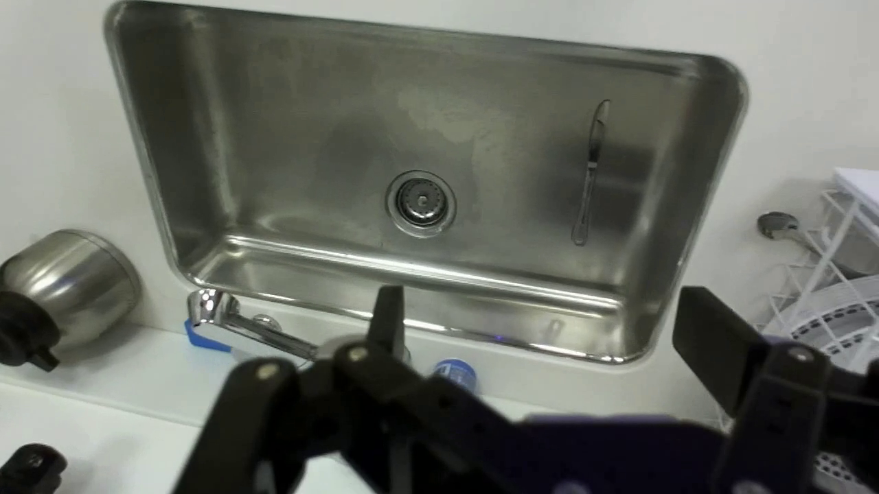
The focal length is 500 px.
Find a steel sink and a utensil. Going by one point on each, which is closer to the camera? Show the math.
Steel sink: pixel (329, 130), depth ~ 75.2 cm
Utensil: pixel (778, 225), depth ~ 54.5 cm
Compare the depths: 54.5 < 75.2
Answer: utensil
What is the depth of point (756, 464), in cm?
7.4
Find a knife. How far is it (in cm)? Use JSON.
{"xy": [590, 171], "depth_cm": 69.9}
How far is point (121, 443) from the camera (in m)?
0.687
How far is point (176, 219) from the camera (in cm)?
77.1
